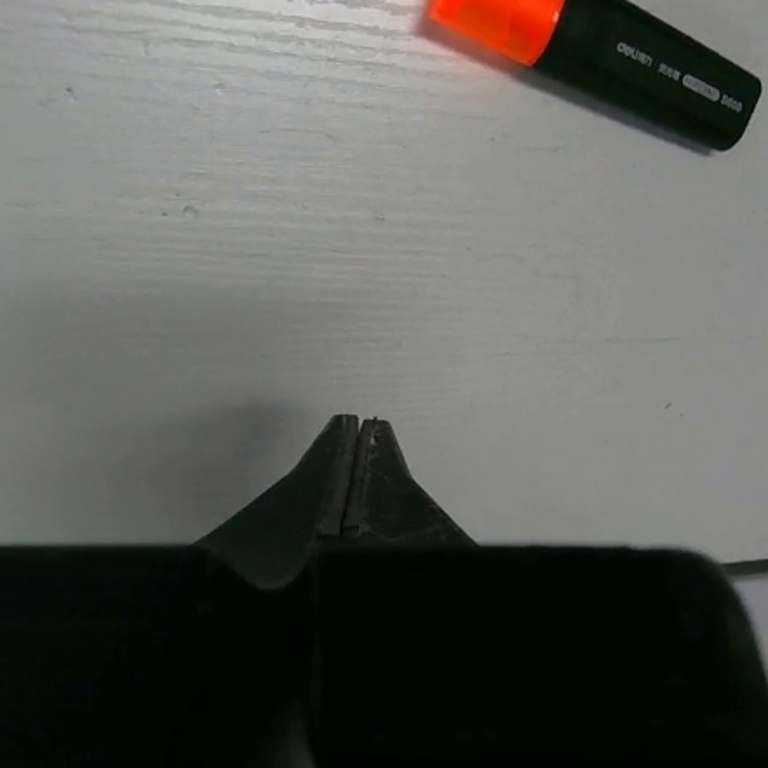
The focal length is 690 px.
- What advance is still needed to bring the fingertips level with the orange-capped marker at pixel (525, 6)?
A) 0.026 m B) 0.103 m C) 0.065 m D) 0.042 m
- B) 0.103 m
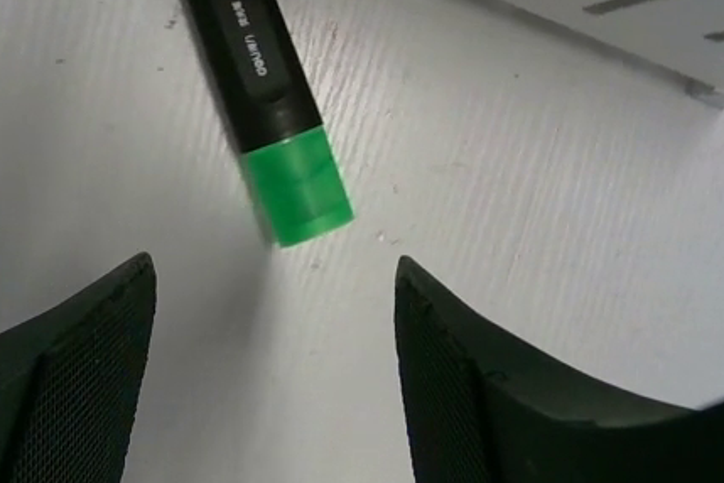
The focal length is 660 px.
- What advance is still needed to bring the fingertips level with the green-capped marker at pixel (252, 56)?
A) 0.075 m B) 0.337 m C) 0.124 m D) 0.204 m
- A) 0.075 m
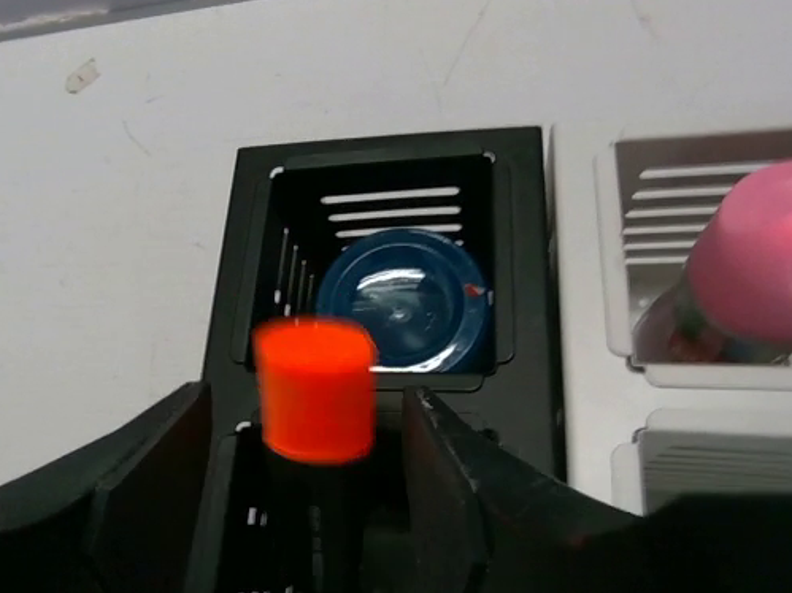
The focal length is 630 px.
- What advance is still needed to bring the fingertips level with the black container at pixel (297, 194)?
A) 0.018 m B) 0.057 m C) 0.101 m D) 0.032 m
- C) 0.101 m
